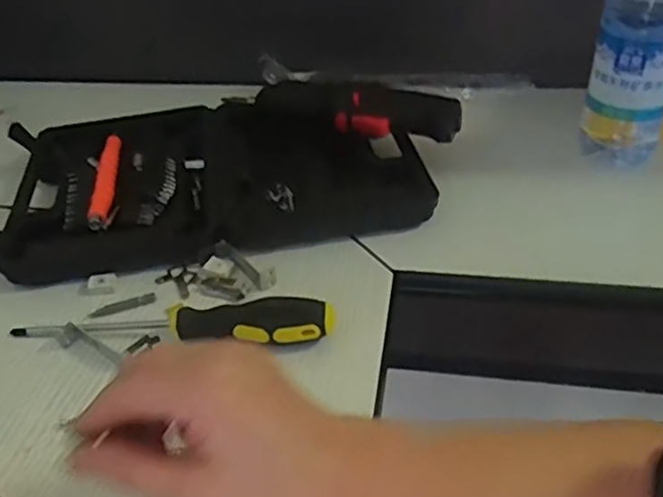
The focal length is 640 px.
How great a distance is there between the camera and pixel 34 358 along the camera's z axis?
42.6 centimetres

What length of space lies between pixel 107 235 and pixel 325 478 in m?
0.314

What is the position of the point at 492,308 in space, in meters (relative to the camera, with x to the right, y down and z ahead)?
(0.123, 0.046, 0.495)

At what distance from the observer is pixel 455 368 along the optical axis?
58.2 cm

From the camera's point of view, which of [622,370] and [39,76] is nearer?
[622,370]

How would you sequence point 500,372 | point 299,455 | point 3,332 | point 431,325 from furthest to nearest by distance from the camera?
point 500,372, point 431,325, point 3,332, point 299,455

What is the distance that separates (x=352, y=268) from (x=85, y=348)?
19.7cm

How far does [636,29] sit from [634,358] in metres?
0.255

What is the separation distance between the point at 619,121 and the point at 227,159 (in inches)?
12.70

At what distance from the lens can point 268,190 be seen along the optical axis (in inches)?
21.29

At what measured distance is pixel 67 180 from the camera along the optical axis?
1.797 feet

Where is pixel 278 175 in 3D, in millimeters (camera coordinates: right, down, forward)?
(-45, -62, 550)

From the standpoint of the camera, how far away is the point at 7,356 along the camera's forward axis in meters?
0.429

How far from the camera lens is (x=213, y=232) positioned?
482 mm

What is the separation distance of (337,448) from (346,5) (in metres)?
0.550

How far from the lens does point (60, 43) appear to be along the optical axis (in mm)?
779

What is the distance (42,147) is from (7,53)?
268 millimetres

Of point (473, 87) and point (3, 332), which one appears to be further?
point (473, 87)

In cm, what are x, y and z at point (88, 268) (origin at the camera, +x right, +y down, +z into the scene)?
(-18.4, 1.5, 48.0)

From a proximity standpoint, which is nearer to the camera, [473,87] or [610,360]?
[610,360]

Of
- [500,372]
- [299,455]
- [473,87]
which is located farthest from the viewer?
[473,87]

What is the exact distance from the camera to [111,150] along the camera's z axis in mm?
590

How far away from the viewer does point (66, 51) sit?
2.581ft
